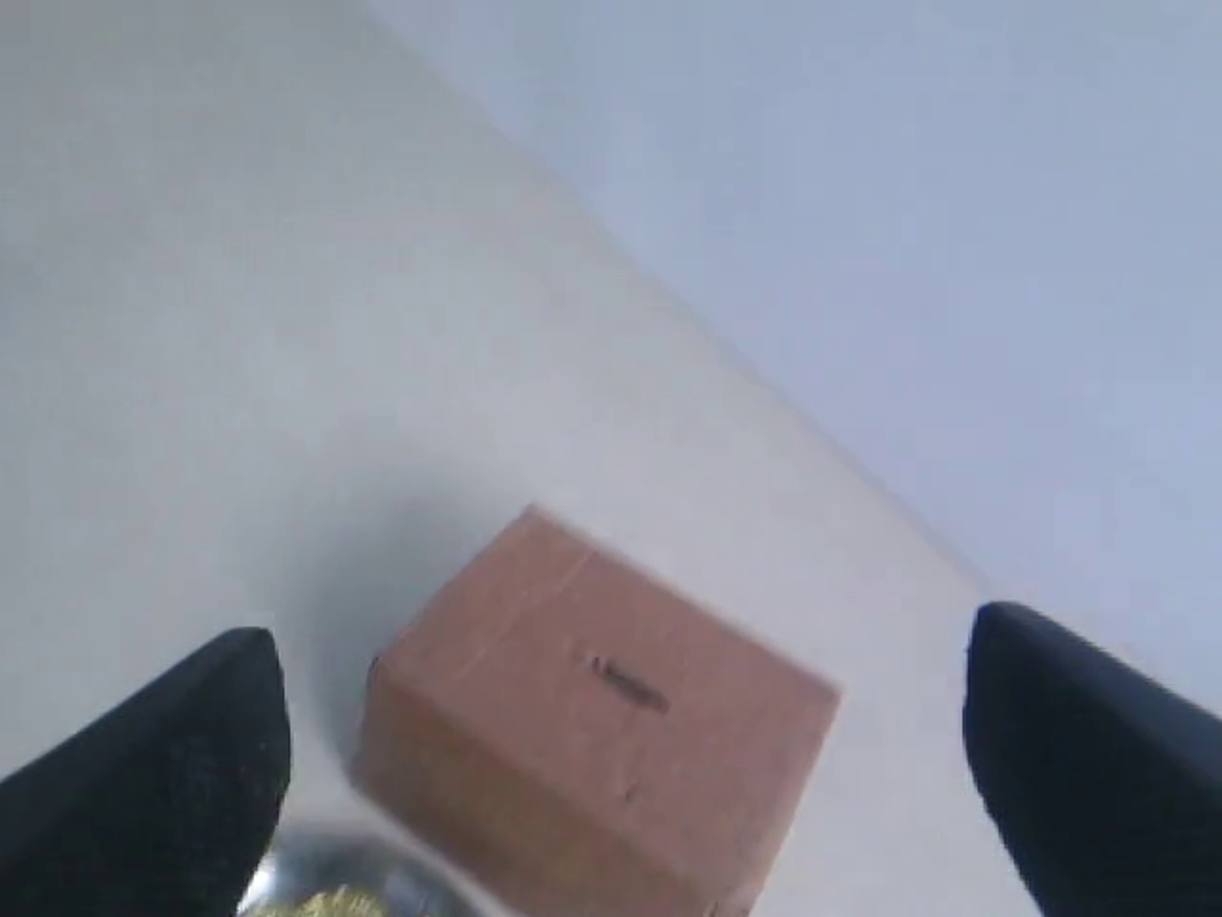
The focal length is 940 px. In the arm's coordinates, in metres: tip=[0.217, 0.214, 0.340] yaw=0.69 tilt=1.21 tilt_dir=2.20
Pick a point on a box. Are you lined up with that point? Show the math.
Box: at (573, 767)
Going straight down, the gripper lands: below the image
Gap right in the image ≈ 0.043 m
Gap up in the image ≈ 0.145 m
Image right, in the arm's axes = (cos(yaw), sin(yaw)) = (cos(0.69), sin(0.69)) = (0.771, 0.637)
Image up, in the arm's axes = (-sin(yaw), cos(yaw)) = (-0.637, 0.771)
Move = gap right × image right + gap up × image up = 0.043 × (0.771, 0.637) + 0.145 × (-0.637, 0.771) = (-0.059, 0.139) m
Target = tip + move = (0.217, 0.214) + (-0.059, 0.139) = (0.158, 0.353) m
Distance to move = √((-0.059)² + 0.139²) = 0.151 m
Lined up (within 0.02 m)? 0.151 ≥ 0.02, so no
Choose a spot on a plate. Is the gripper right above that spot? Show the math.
Plate: at (316, 872)
Going straight down, the gripper lands: below the image
Gap right in the image ≈ -0.065 m
Gap up in the image ≈ 0.132 m
Image right, in the arm's axes = (cos(yaw), sin(yaw)) = (cos(0.69), sin(0.69)) = (0.771, 0.637)
Image up, in the arm's axes = (-sin(yaw), cos(yaw)) = (-0.637, 0.771)
Move = gap right × image right + gap up × image up = -0.065 × (0.771, 0.637) + 0.132 × (-0.637, 0.771) = (-0.134, 0.060) m
Target = tip + move = (0.217, 0.214) + (-0.134, 0.060) = (0.083, 0.274) m
Distance to move = √((-0.134)² + 0.060²) = 0.147 m
Lined up (within 0.02 m)? 0.147 ≥ 0.02, so no
